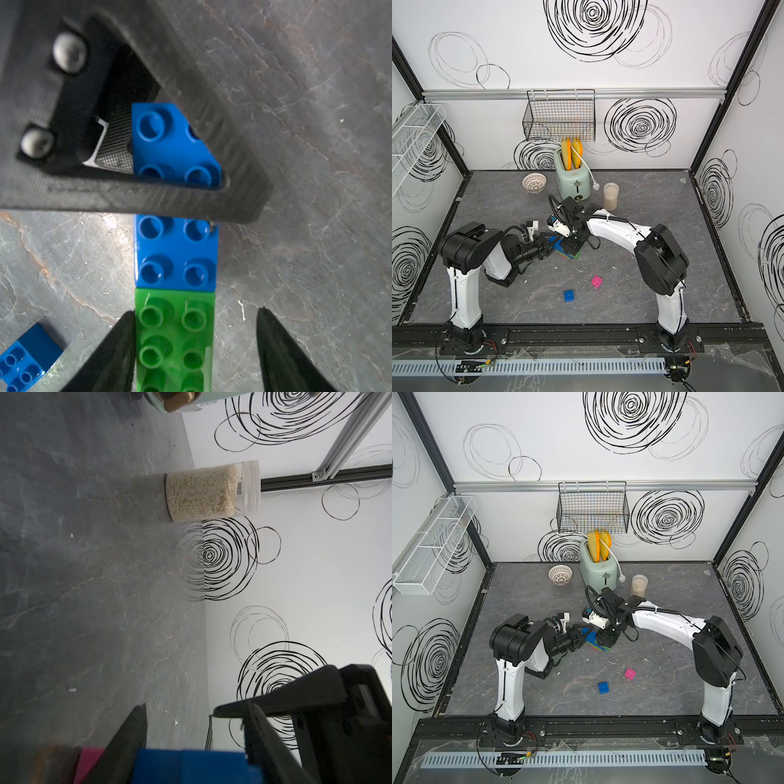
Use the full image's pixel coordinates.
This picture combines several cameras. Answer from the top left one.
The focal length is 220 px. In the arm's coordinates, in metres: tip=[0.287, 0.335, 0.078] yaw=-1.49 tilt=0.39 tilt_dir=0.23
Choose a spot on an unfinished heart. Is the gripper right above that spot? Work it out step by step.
Unfinished heart: pixel (176, 252)
Spot straight below the gripper: (200, 321)
Gap right in the image ≈ -0.008 m
Gap up in the image ≈ 0.032 m
Image right, in the arm's axes = (cos(yaw), sin(yaw)) = (cos(-1.49), sin(-1.49)) = (0.081, -0.997)
Image up, in the arm's axes = (-sin(yaw), cos(yaw)) = (0.997, 0.081)
Move = gap right * image right + gap up * image up = -0.008 * (0.081, -0.997) + 0.032 * (0.997, 0.081) = (0.031, 0.011) m
Target = tip + move = (0.287, 0.335) + (0.031, 0.011) = (0.318, 0.346) m
Length of the move = sqrt(0.031^2 + 0.011^2) = 0.033 m
Lined up (within 0.02 m)? 0.033 >= 0.02, so no
